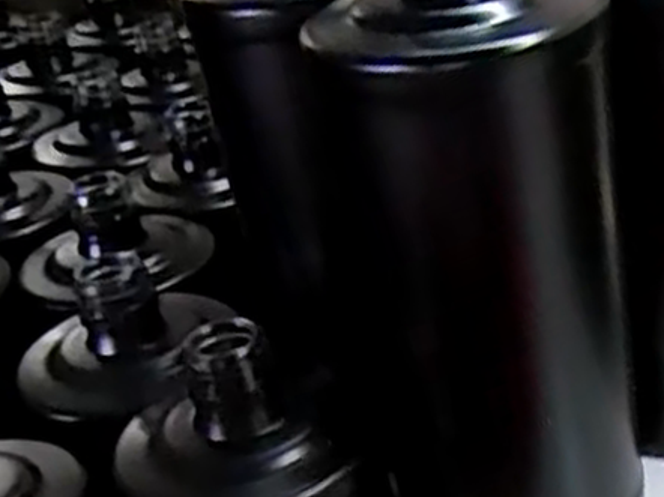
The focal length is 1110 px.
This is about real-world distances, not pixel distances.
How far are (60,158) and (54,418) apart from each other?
24.0 centimetres

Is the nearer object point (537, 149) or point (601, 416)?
point (537, 149)

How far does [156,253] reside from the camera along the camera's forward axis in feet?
1.550

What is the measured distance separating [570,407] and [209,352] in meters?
0.107

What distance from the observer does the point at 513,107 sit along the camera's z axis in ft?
0.877

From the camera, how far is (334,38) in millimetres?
292

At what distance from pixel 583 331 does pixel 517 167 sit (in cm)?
6.0

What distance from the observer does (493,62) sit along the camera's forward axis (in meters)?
0.262

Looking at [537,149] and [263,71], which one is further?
[263,71]

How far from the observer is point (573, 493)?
33.0cm

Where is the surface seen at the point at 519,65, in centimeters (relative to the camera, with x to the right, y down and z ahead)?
(4.4, -4.3, 26.3)

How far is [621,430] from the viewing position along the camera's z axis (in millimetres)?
323

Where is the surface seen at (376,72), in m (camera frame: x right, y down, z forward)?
(0.011, -0.042, 0.270)

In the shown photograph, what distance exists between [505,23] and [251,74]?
0.098 meters

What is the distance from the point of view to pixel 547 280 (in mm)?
303

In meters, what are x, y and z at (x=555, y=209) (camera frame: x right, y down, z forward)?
(0.059, -0.011, 0.290)

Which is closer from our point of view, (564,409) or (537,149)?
(537,149)

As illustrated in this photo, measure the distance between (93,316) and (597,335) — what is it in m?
0.175

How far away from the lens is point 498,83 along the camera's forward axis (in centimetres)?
26.3

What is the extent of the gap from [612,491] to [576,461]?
1.5 cm

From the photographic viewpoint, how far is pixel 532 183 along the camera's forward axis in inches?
11.16
